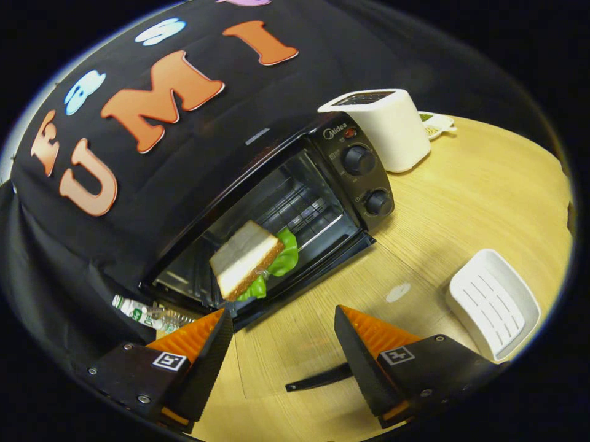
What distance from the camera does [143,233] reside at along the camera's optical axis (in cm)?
59.6

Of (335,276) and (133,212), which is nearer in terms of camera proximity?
(335,276)

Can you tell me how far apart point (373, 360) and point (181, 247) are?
0.193 m

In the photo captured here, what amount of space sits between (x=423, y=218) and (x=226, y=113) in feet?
1.879

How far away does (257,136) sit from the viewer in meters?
0.307

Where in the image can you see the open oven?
[273,202]

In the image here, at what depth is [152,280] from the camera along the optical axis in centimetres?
18.2

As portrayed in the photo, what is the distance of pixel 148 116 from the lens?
0.397 m

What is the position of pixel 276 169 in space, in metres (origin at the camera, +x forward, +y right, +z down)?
(0.179, -0.016, -0.055)

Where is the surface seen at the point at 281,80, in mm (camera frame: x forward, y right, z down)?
(474, -30, -500)

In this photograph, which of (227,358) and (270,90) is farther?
(270,90)

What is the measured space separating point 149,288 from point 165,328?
262mm

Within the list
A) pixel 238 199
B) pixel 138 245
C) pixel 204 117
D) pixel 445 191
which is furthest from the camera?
pixel 138 245

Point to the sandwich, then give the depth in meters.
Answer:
[248, 260], 0.218 meters

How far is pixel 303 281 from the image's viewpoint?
0.257 m

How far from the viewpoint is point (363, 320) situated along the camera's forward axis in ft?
0.371

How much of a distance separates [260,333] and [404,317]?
20.7cm

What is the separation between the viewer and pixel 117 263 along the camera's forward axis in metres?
0.608

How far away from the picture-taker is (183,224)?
0.185 metres
